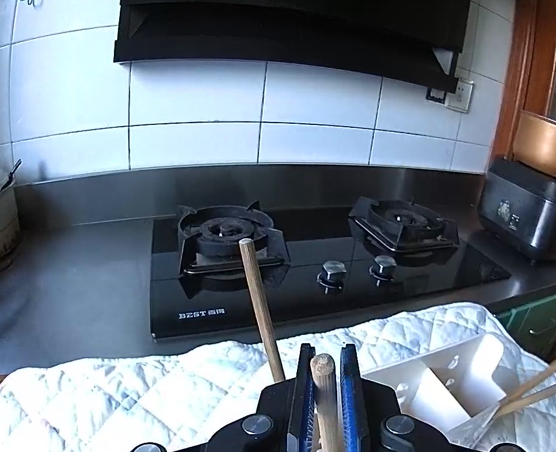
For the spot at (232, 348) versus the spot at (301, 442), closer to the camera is the spot at (301, 442).
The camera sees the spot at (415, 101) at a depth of 38 inches.
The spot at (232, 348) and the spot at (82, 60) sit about 29 inches from each other.
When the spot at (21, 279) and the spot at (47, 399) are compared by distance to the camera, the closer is the spot at (47, 399).
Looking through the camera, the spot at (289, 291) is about 24 inches away.
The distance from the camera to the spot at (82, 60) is 27 inches.
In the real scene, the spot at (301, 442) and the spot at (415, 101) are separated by 42 inches, point to point.
